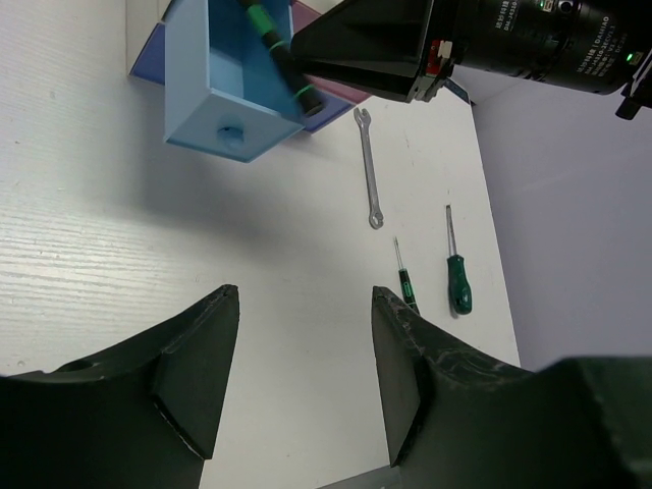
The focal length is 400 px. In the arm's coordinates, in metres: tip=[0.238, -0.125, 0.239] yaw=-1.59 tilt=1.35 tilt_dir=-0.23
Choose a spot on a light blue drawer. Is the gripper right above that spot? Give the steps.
Light blue drawer: at (231, 109)
Where the gripper would land: (111, 351)
Gap right in the image ≈ 0.003 m
Gap up in the image ≈ 0.138 m
Image right, in the arm's axes = (cos(yaw), sin(yaw)) = (cos(-1.59), sin(-1.59)) = (-0.019, -1.000)
Image up, in the arm's axes = (-sin(yaw), cos(yaw)) = (1.000, -0.019)
Move = gap right * image right + gap up * image up = 0.003 * (-0.019, -1.000) + 0.138 * (1.000, -0.019) = (0.138, -0.006) m
New position = tip + move = (0.238, -0.125) + (0.138, -0.006) = (0.376, -0.131) m
Distance to move = sqrt(0.138^2 + (-0.006)^2) = 0.138 m
Lined up (within 0.02 m)? 0.138 >= 0.02, so no
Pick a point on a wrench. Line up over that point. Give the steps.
Wrench: at (377, 219)
Where the gripper would land: (111, 351)
Gap right in the image ≈ 0.310 m
Gap up in the image ≈ 0.209 m
Image right, in the arm's axes = (cos(yaw), sin(yaw)) = (cos(-1.59), sin(-1.59)) = (-0.019, -1.000)
Image up, in the arm's axes = (-sin(yaw), cos(yaw)) = (1.000, -0.019)
Move = gap right * image right + gap up * image up = 0.310 * (-0.019, -1.000) + 0.209 * (1.000, -0.019) = (0.203, -0.314) m
New position = tip + move = (0.238, -0.125) + (0.203, -0.314) = (0.441, -0.439) m
Distance to move = sqrt(0.203^2 + (-0.314)^2) = 0.374 m
Lined up already (within 0.02 m)? 0.374 >= 0.02, so no
